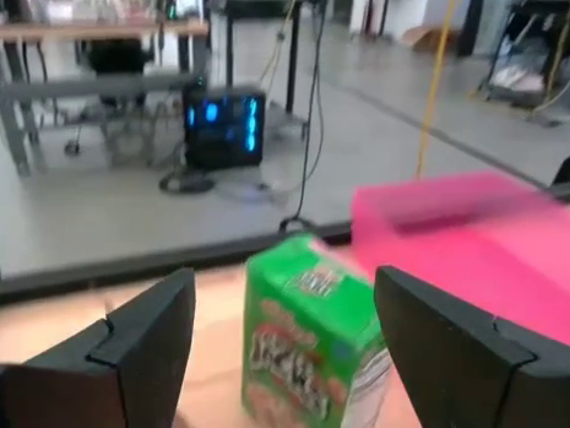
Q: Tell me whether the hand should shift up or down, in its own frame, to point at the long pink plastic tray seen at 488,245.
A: down
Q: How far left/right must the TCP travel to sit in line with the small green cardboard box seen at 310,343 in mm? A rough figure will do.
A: right: 20
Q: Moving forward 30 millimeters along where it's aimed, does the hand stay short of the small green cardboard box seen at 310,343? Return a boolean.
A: true
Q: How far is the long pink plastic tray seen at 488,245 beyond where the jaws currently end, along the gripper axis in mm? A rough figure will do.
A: 290
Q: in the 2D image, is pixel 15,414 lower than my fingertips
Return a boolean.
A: true
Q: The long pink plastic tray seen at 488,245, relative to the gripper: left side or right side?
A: right
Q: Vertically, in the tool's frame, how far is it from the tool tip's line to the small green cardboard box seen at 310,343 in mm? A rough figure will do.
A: down: 65
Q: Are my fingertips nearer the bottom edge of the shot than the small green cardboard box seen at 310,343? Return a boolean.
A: false
